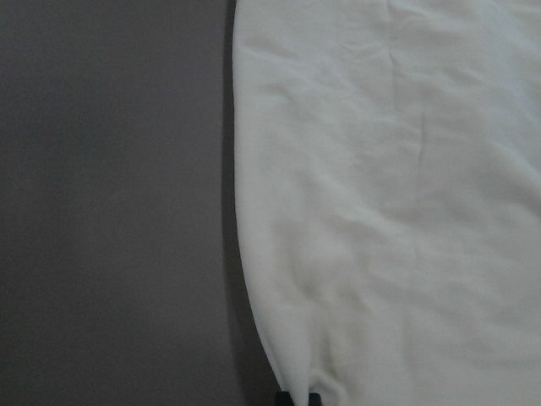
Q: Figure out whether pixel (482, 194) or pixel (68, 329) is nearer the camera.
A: pixel (68, 329)
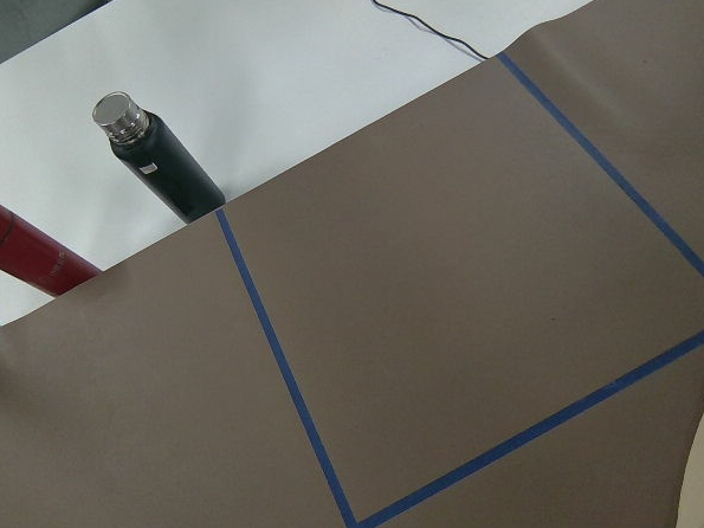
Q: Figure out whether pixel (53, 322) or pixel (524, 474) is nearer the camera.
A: pixel (524, 474)
